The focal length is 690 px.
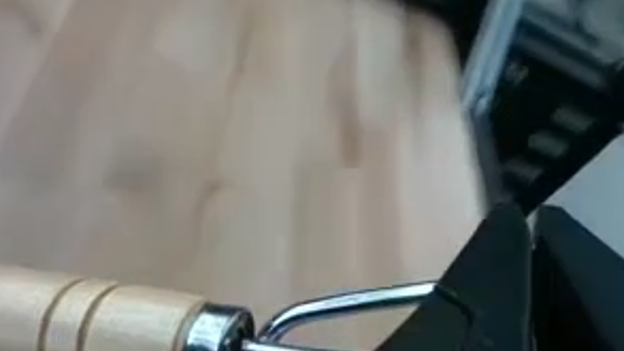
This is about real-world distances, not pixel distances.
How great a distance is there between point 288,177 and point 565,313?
31.9 centimetres

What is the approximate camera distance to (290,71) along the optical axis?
17.81 inches

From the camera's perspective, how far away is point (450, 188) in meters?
0.456

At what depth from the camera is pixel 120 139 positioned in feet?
1.168

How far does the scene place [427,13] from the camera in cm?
59.4

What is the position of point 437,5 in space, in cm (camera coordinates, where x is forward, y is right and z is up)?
(58.9, 10.9, 14.9)

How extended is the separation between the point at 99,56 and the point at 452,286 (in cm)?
33.8

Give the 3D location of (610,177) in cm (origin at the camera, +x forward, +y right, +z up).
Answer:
(219.5, 100.1, -1.4)

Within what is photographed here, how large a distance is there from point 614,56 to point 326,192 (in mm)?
472

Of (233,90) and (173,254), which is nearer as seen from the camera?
(173,254)

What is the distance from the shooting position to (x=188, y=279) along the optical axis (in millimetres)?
325

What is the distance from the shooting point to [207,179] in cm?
36.5

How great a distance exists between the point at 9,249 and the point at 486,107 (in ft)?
1.173

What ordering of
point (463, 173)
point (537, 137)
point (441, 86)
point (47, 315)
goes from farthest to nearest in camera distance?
point (537, 137) > point (441, 86) > point (463, 173) > point (47, 315)

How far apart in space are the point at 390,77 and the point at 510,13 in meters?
0.124

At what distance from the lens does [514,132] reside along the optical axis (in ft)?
2.214

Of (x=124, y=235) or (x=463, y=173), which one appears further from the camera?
(x=463, y=173)

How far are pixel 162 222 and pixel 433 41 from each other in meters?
0.315

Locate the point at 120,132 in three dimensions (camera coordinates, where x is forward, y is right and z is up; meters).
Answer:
(0.358, -0.089, 0.022)

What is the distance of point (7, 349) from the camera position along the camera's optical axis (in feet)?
0.435

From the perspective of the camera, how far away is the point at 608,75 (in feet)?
2.183

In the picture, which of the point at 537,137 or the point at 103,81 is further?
the point at 537,137

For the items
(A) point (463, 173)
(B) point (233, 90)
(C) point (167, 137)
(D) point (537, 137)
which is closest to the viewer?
(C) point (167, 137)
